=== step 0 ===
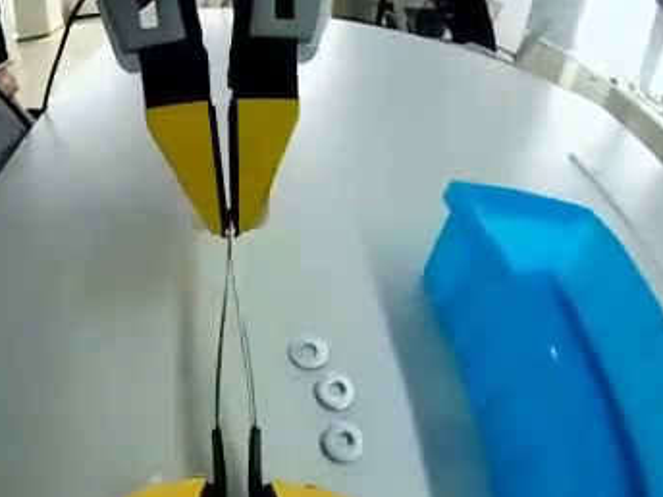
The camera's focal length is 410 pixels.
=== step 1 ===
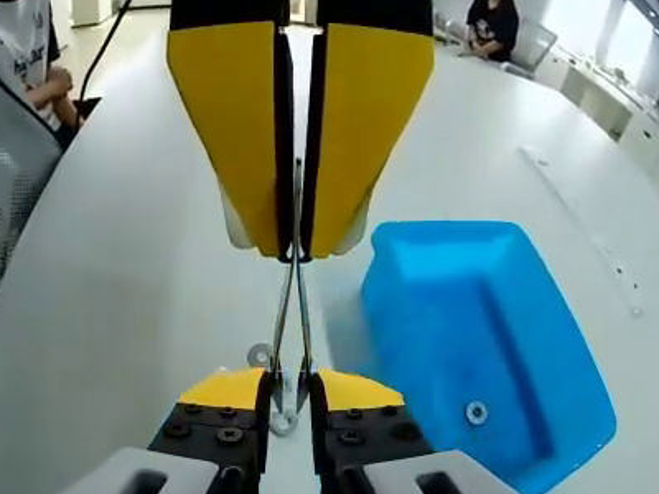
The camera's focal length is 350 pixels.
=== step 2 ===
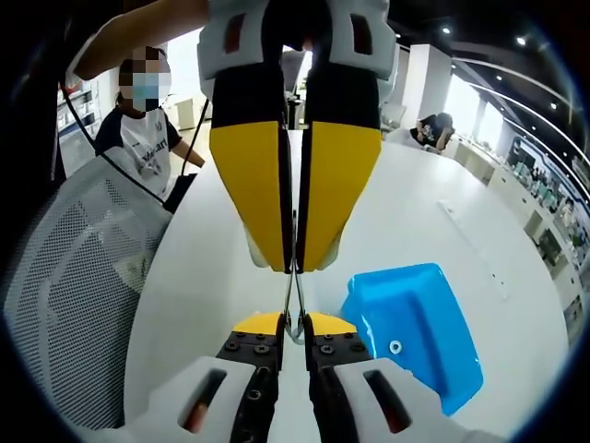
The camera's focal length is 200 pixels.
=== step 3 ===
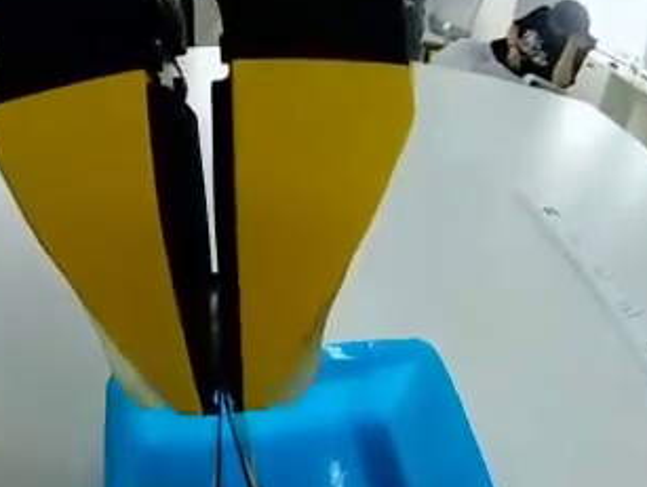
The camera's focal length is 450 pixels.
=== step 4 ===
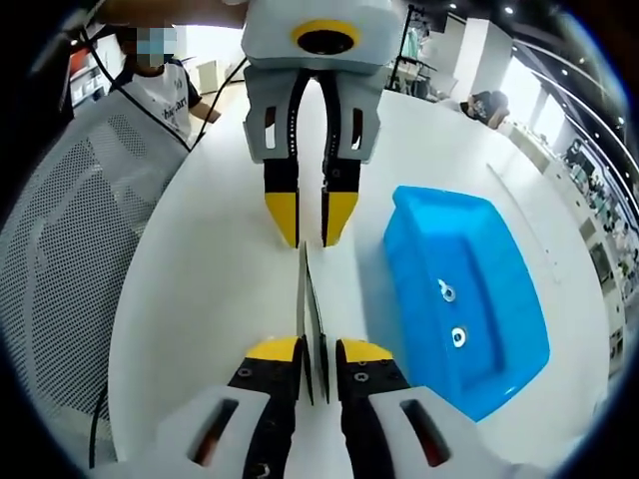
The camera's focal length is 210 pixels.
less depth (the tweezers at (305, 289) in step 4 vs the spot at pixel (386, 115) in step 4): The tweezers at (305, 289) in step 4.
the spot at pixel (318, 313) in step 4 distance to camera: 144 mm.
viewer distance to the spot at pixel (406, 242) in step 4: 142 mm.
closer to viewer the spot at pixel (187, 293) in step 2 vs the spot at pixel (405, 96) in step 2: The spot at pixel (187, 293) in step 2.
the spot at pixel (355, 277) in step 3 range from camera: 274 mm.
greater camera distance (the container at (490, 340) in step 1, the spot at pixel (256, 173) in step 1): The container at (490, 340) in step 1.
